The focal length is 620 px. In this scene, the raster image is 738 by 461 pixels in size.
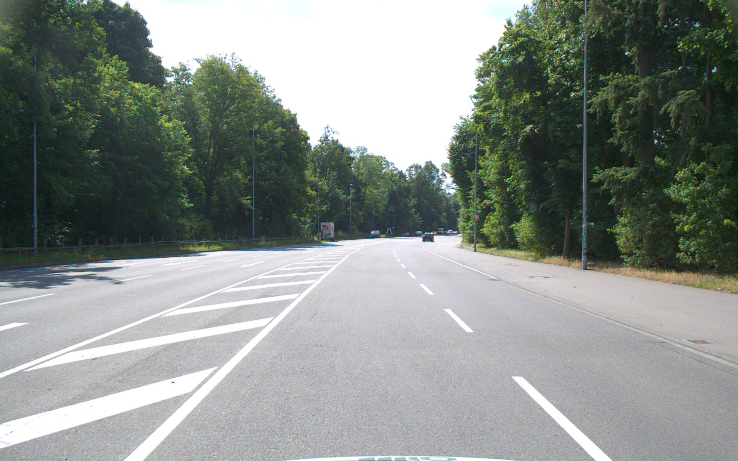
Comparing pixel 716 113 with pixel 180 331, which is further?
pixel 716 113

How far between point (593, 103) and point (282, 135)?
5051 cm

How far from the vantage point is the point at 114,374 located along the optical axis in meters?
6.45

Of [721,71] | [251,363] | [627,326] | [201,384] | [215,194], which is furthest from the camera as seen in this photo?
[215,194]

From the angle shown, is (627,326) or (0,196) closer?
(627,326)

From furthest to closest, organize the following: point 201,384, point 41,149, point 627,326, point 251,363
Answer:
point 41,149 → point 627,326 → point 251,363 → point 201,384

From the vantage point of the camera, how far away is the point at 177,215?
51400mm

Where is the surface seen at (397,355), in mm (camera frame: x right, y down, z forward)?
(284, 1537, 7805)

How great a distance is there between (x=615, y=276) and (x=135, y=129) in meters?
31.9

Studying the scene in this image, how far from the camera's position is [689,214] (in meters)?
20.4

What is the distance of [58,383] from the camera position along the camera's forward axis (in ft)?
19.8

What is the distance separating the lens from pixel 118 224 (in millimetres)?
47796

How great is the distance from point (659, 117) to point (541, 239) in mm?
14022

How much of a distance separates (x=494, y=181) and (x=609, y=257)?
87.3 ft

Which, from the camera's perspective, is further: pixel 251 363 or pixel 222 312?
pixel 222 312

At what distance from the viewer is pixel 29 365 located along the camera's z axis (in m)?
6.81

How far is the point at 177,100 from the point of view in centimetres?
5973

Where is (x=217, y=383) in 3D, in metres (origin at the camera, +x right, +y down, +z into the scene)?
(-1.58, 1.50, 6.23)

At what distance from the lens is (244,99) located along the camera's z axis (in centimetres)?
5723

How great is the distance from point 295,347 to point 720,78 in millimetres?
18574

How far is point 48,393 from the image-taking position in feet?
18.6

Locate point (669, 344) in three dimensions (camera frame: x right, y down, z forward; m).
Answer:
(4.30, 1.64, 9.04)

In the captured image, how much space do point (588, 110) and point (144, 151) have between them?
2929cm
